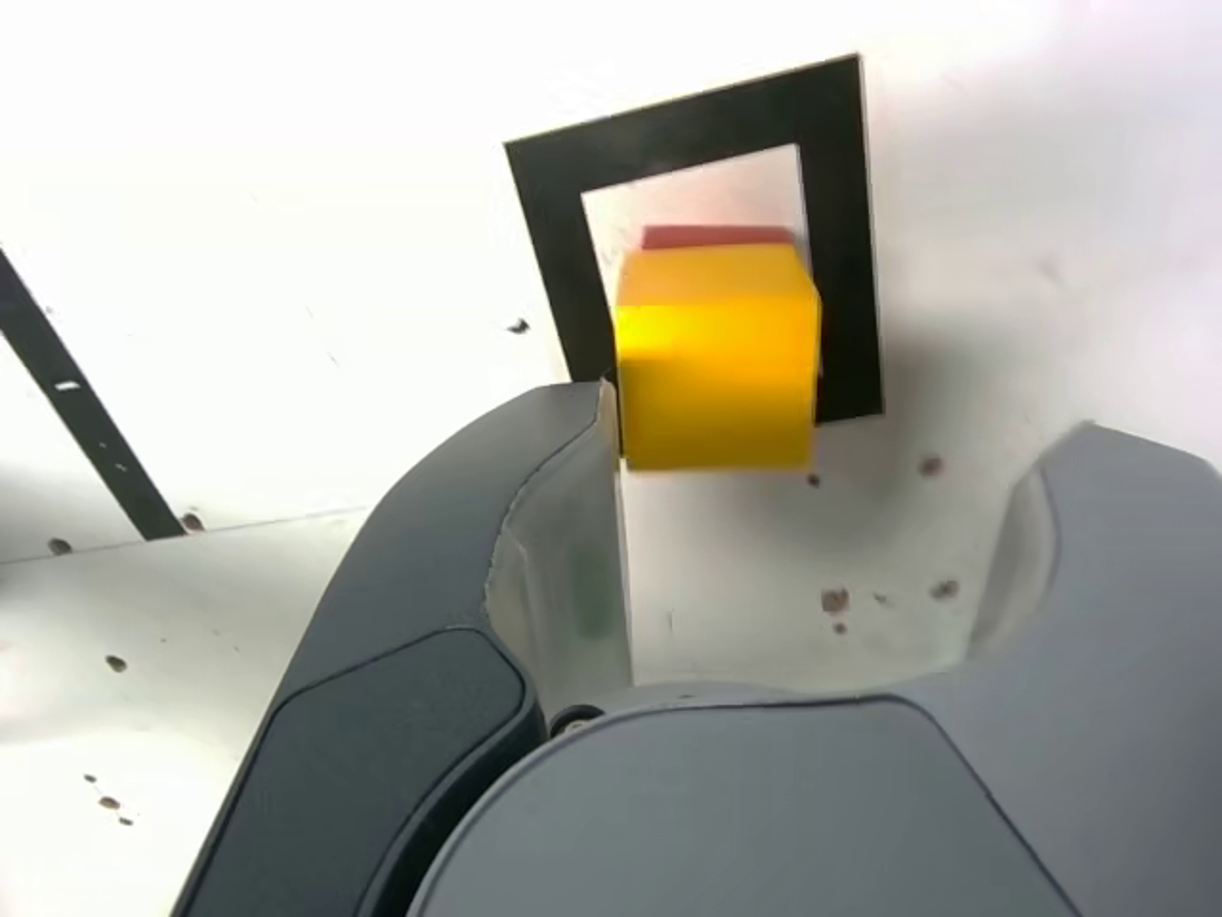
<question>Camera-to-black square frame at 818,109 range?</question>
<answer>~19.8 centimetres</answer>
